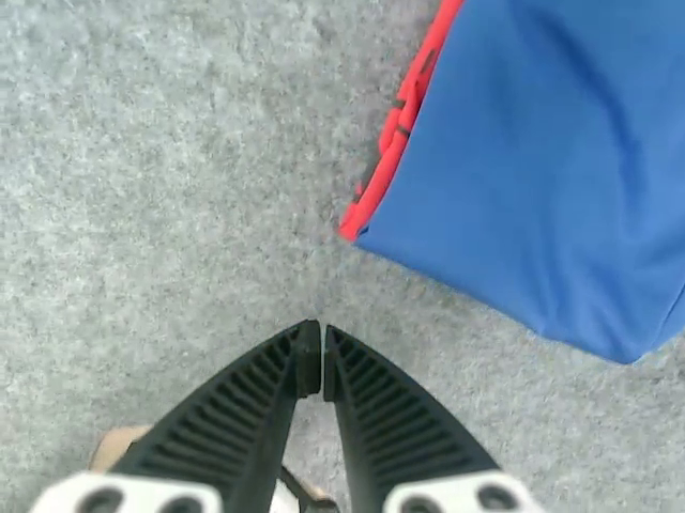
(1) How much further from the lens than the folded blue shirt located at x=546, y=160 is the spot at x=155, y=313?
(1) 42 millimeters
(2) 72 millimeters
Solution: 1
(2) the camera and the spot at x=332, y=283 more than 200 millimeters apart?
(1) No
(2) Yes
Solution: 2
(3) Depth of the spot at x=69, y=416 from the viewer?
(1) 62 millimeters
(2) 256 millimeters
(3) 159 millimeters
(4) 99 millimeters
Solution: 2
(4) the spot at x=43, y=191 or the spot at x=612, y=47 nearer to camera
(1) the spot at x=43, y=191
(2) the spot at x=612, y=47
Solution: 2
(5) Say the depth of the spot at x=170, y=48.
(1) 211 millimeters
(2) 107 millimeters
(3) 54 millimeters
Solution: 1
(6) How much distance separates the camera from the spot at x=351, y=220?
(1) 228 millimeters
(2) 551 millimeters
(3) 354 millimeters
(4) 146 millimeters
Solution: 1
